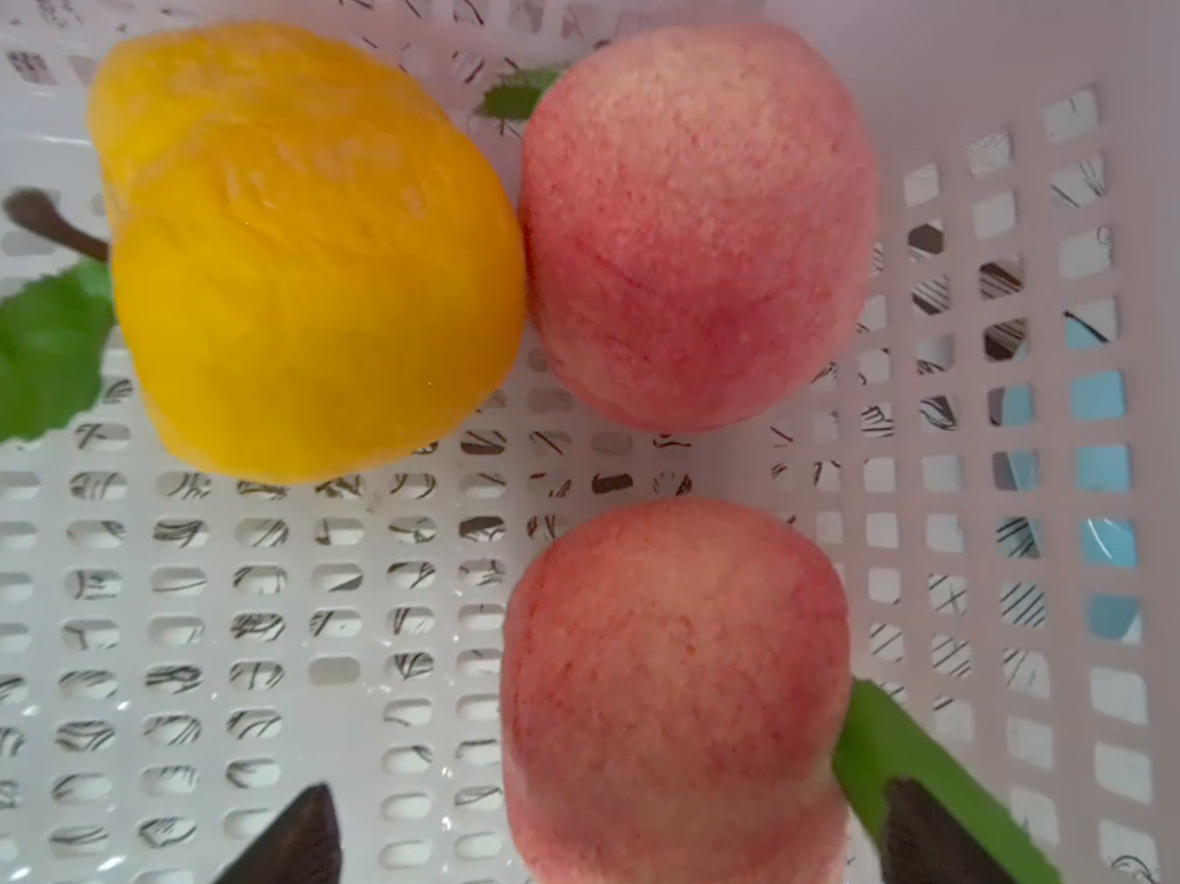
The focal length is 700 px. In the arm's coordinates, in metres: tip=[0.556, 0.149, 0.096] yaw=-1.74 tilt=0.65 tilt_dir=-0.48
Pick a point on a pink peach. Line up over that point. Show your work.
Pink peach: pixel (671, 733)
Spot straight below the gripper: (599, 801)
Gap right in the picture ≈ 0.009 m
Gap up in the picture ≈ 0.010 m
Picture right, in the arm's axes = (cos(yaw), sin(yaw)) = (cos(-1.74), sin(-1.74)) = (-0.168, -0.986)
Picture up, in the arm's axes = (-sin(yaw), cos(yaw)) = (0.986, -0.168)
Move = gap right × picture right + gap up × picture up = 0.009 × (-0.168, -0.986) + 0.010 × (0.986, -0.168) = (0.008, -0.011) m
Target = tip + move = (0.556, 0.149) + (0.008, -0.011) = (0.564, 0.138) m
Distance to move = √(0.008² + (-0.011)²) = 0.014 m
Already lined up (within 0.02 m)? 0.014 < 0.02, so yes
